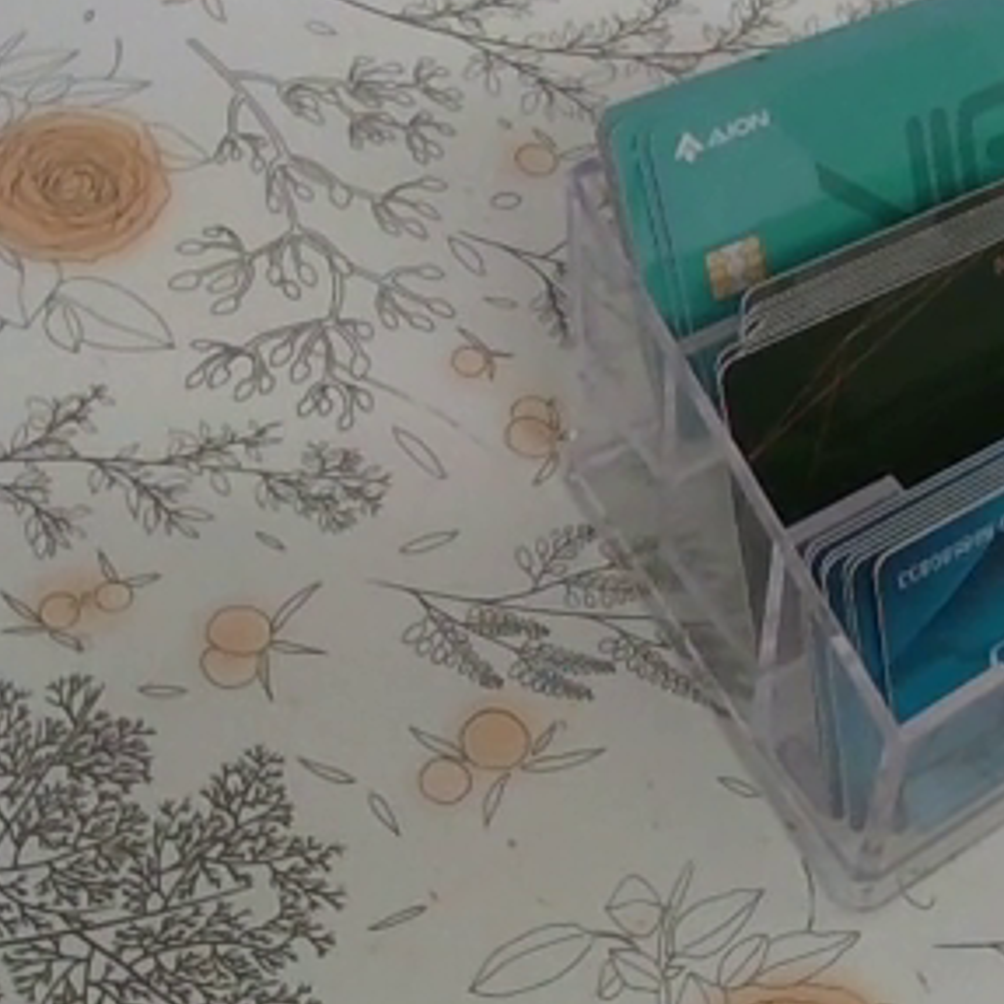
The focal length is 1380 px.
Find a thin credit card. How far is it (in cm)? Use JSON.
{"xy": [757, 162], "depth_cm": 22.5}
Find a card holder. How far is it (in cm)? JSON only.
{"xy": [655, 474], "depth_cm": 23.0}
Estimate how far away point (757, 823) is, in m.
0.238
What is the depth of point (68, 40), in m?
0.298
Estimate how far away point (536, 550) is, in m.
0.256
